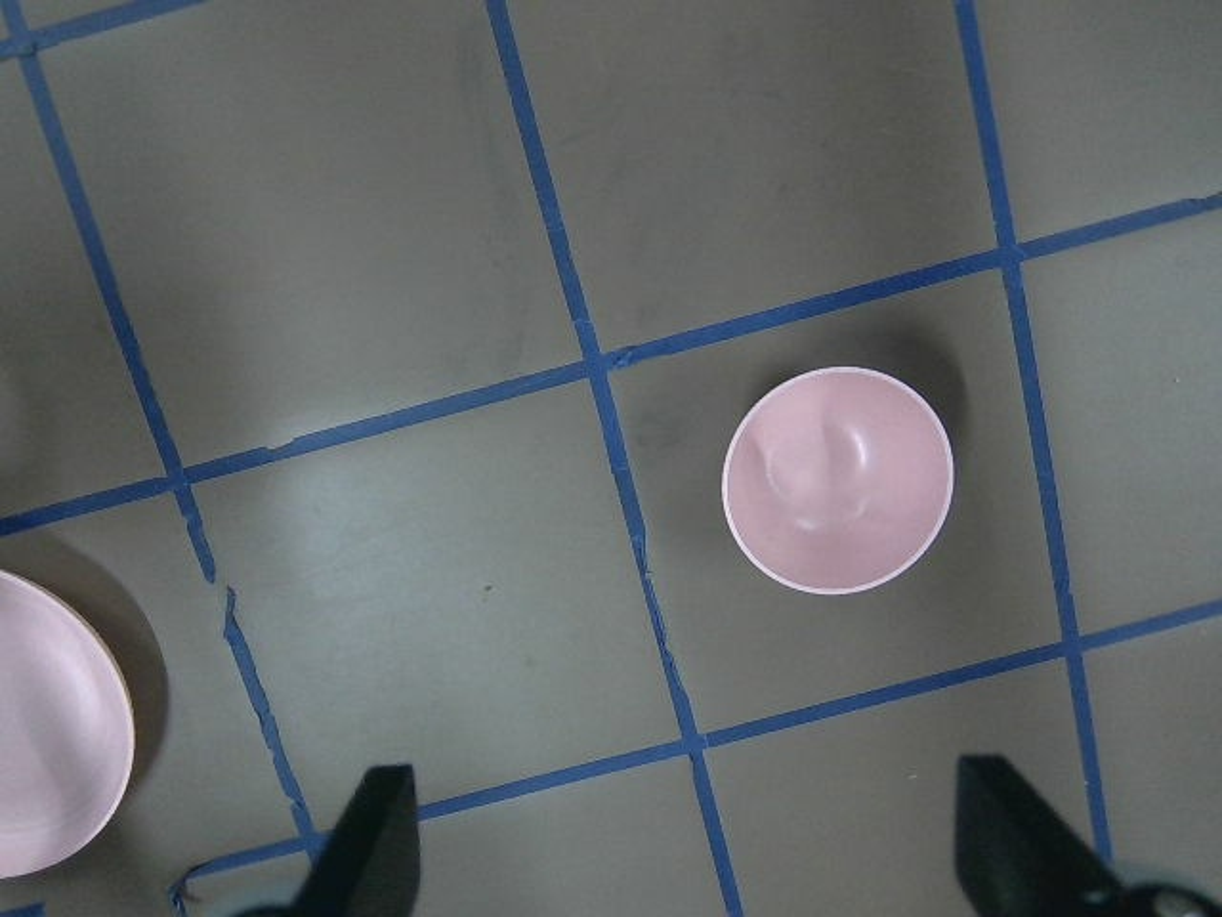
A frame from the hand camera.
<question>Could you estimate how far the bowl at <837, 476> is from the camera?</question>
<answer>roughly 50.9 cm</answer>
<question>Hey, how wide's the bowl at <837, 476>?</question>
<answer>roughly 11.8 cm</answer>
